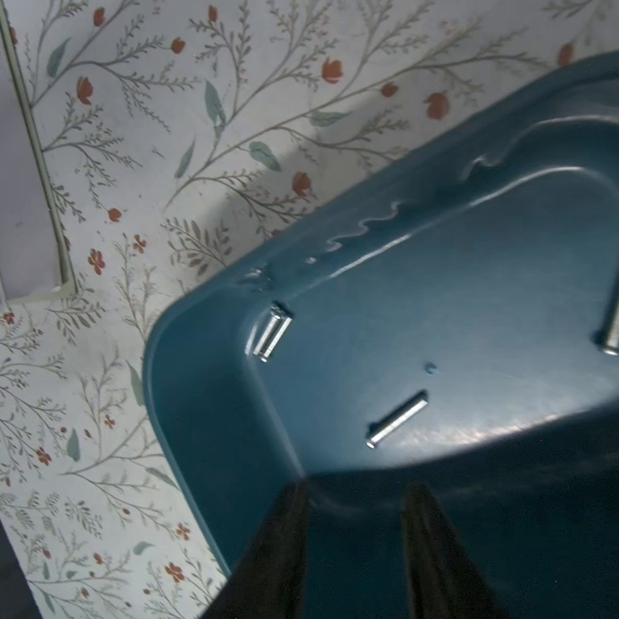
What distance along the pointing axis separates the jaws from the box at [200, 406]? The approach-axis offset between the TCP and the box at [200, 406] is 79 mm.
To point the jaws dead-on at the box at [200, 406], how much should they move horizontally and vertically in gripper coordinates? The in-plane displacement from the gripper axis to the box at [200, 406] amounts to 85 mm left and 40 mm down.
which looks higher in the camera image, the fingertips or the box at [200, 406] The box at [200, 406] is higher in the camera image.
